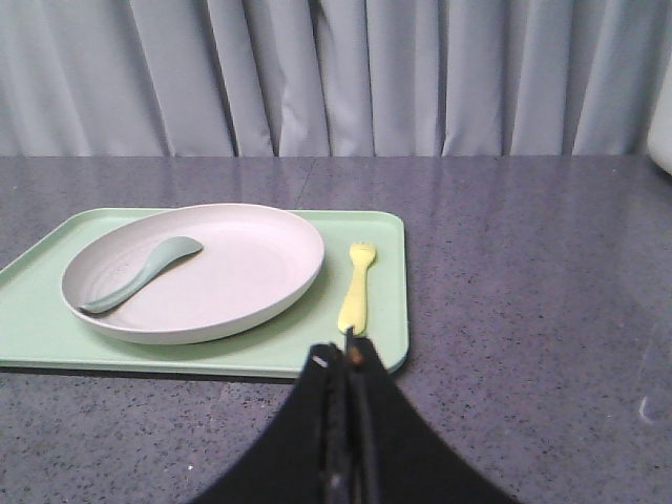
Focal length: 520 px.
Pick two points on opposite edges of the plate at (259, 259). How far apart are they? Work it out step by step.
Real size ≈ 21.2 cm
Opposite edges: (63, 298), (323, 250)
Apparent size = √((323 - 63)² + (298 - 250)²) = 264 px
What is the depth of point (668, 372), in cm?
35.4
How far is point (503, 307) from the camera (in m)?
0.43
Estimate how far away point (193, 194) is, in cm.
67.2
